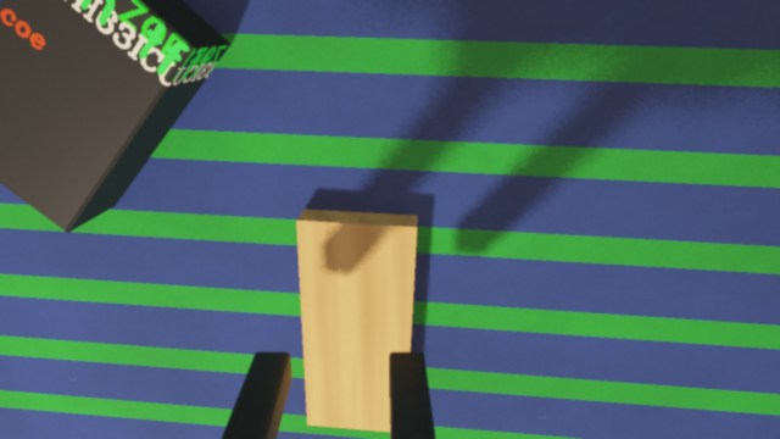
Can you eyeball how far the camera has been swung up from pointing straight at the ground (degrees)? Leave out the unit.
23
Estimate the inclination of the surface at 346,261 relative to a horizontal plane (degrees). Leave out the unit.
0
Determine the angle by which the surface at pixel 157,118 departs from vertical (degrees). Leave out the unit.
0
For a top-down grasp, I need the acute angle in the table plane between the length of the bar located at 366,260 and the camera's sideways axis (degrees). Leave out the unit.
88
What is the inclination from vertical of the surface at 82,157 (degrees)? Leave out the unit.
90
